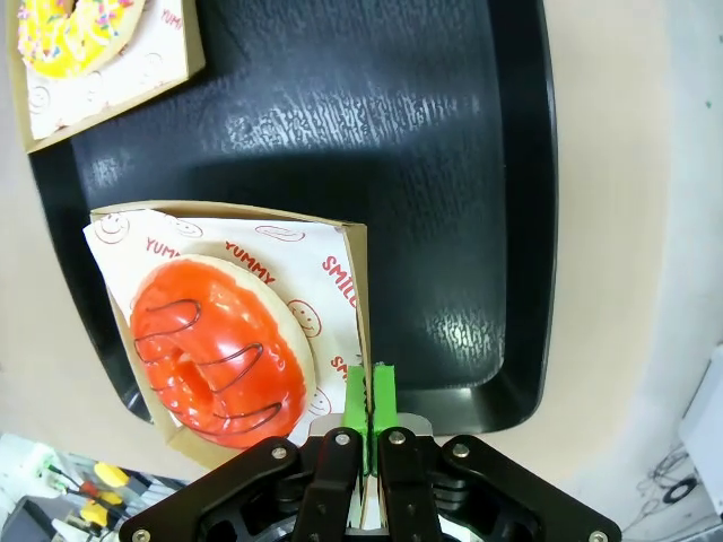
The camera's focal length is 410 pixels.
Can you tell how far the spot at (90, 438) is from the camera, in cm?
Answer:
35.1 cm or so.
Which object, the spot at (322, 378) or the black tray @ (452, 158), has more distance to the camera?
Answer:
The black tray @ (452, 158), by depth.
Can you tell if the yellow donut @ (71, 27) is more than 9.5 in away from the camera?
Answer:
No.
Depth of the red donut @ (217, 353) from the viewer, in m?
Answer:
Roughly 0.135 m from the viewpoint.
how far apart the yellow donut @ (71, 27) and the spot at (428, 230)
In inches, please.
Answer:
Around 8.5 in.
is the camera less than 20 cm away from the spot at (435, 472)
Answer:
Yes.
